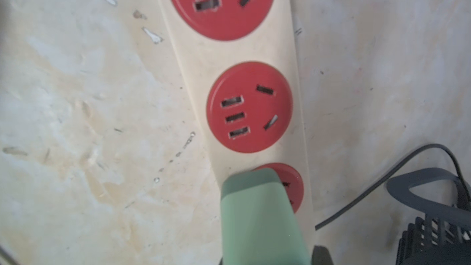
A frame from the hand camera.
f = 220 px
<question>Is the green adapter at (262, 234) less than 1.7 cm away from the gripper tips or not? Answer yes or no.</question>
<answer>No</answer>
